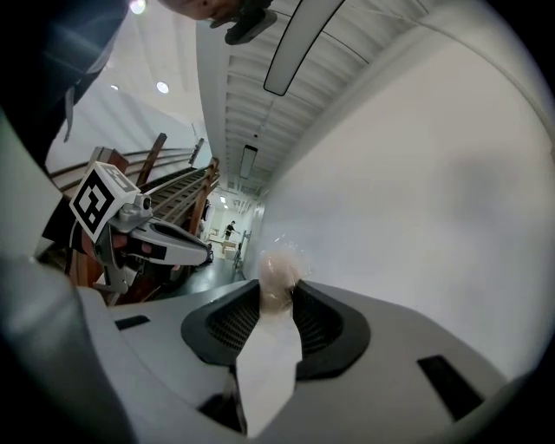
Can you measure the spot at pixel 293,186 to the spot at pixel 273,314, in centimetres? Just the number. 146.3
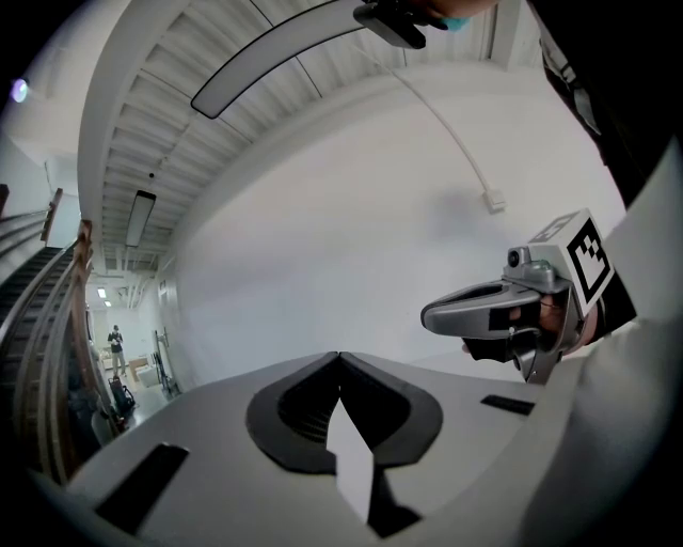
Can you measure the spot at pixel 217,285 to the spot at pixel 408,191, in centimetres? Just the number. 149.4
